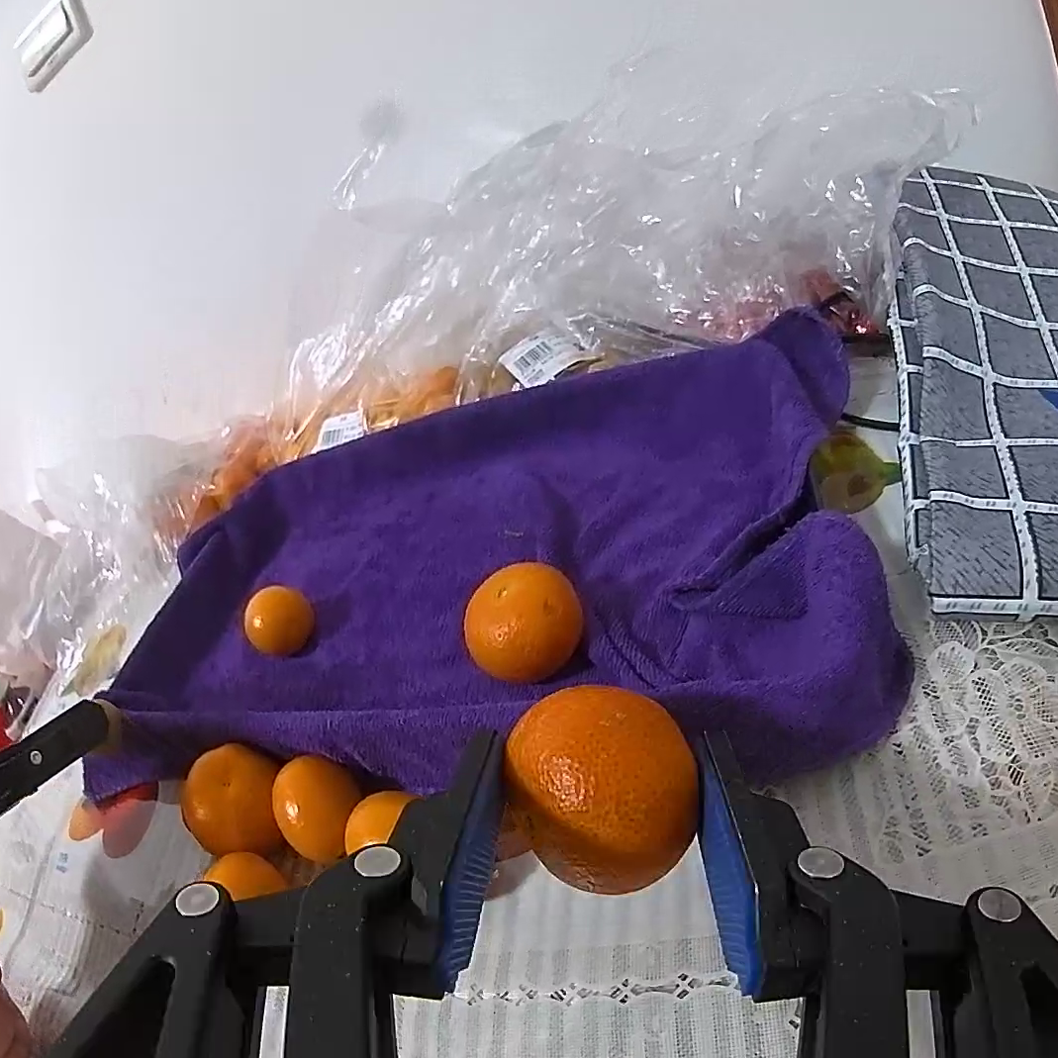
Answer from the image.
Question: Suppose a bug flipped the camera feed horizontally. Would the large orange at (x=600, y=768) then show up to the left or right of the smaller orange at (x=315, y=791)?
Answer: Left.

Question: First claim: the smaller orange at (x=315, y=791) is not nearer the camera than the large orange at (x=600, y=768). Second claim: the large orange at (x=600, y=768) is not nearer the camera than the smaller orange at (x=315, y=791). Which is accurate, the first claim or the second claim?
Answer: The first claim.

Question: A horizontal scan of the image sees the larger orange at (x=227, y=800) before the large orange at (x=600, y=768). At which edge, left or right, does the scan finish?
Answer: Right.

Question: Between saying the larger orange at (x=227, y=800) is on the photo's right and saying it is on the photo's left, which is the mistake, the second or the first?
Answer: The first.

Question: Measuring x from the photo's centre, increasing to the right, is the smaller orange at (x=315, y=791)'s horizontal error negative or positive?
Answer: Negative.

